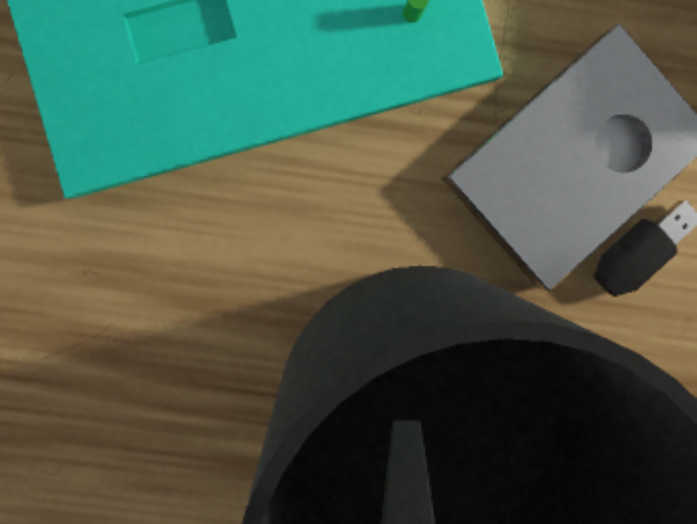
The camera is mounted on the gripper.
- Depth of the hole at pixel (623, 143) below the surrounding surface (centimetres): 0.7 centimeters
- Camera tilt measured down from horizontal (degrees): 85°
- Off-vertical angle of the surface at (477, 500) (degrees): 90°
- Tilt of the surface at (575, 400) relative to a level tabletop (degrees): 90°
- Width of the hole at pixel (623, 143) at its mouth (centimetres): 1.8 centimeters
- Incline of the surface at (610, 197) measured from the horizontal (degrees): 0°
